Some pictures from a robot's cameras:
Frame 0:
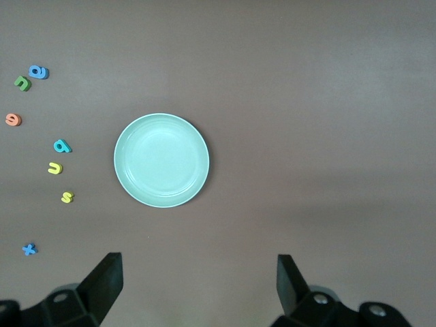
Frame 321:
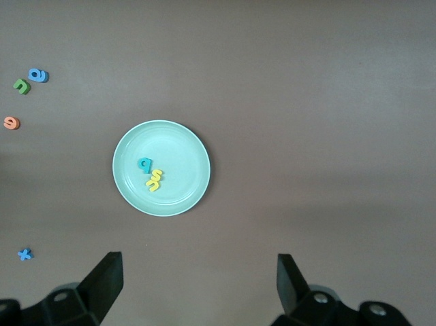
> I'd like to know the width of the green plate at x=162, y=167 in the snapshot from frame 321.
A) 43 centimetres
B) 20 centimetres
B)
